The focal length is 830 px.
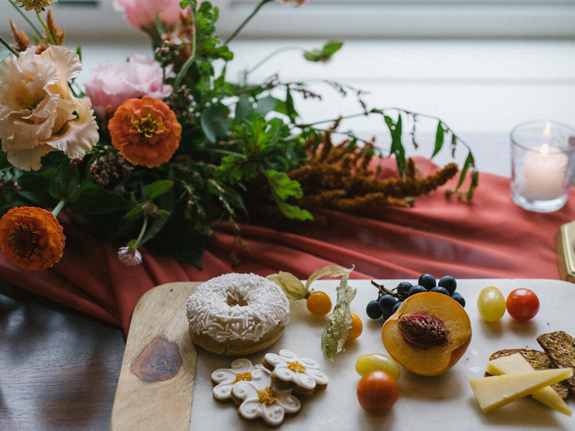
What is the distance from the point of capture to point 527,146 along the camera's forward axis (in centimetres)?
121

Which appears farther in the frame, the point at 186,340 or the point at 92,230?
the point at 92,230

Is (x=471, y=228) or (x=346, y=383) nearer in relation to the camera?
(x=346, y=383)

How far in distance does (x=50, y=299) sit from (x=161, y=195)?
0.65ft

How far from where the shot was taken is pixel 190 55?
46.6 inches

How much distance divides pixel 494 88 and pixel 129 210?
0.88m

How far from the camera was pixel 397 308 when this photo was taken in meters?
0.96

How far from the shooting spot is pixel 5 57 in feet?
3.43

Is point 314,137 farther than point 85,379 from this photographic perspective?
Yes

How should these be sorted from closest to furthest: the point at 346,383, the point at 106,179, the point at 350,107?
the point at 346,383
the point at 106,179
the point at 350,107

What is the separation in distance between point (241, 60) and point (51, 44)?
2.38 ft

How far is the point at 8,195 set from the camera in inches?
43.3

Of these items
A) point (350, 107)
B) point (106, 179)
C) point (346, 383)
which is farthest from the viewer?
point (350, 107)

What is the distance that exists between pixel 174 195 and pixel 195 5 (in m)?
0.26

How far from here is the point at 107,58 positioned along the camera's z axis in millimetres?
1773

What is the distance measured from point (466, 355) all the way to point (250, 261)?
340 mm

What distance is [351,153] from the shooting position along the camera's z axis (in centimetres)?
125

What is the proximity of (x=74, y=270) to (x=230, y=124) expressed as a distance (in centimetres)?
30

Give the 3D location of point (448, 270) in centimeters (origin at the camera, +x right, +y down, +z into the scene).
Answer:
(21, 7, 109)

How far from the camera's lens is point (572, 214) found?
47.3 inches

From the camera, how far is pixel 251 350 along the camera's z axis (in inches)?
36.3

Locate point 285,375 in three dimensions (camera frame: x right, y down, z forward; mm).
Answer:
(-3, 169, 867)

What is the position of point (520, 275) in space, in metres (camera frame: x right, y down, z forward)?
(0.31, 0.08, 1.09)
